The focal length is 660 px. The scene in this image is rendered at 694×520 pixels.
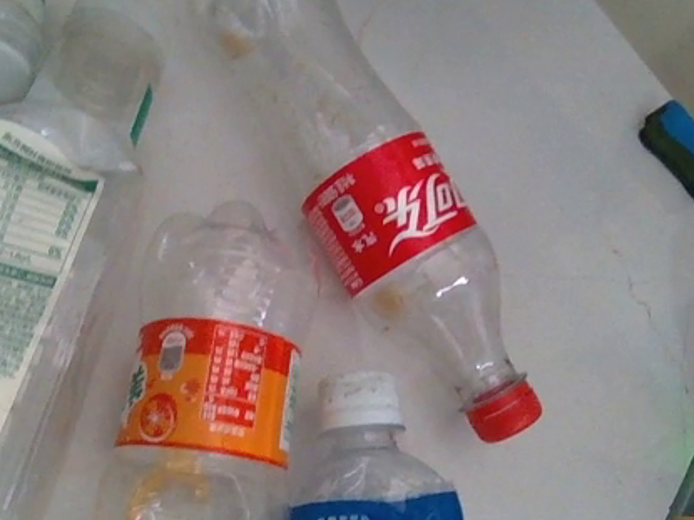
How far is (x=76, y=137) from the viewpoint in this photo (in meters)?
0.213

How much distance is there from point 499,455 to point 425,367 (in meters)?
0.055

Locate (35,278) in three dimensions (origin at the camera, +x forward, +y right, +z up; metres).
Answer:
(0.181, -0.088, -0.005)

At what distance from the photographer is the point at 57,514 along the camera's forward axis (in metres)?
0.209

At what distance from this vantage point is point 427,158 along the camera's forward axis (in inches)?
10.84

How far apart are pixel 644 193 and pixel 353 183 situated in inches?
10.79

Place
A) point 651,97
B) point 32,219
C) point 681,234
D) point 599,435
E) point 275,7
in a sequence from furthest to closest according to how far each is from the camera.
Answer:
1. point 651,97
2. point 681,234
3. point 599,435
4. point 275,7
5. point 32,219

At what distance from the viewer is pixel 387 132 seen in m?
0.272

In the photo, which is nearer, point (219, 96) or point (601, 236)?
point (219, 96)

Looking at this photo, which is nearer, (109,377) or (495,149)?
(109,377)

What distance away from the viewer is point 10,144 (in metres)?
0.197

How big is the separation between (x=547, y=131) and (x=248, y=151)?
0.695ft

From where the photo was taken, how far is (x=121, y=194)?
0.691 feet

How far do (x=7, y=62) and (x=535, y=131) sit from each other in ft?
1.000

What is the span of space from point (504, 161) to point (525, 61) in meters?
0.092

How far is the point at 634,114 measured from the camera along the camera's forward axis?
0.487m

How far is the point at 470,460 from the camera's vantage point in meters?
0.299

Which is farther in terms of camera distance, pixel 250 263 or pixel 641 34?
pixel 641 34

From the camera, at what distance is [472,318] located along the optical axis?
27.2cm

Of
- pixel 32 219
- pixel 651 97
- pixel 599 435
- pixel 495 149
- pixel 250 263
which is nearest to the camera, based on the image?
pixel 32 219

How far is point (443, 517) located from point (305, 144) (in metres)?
0.157

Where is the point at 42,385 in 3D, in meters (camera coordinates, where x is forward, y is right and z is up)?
(0.171, -0.082, -0.034)

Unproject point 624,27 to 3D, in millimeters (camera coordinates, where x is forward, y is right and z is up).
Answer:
(583, 235, 197)
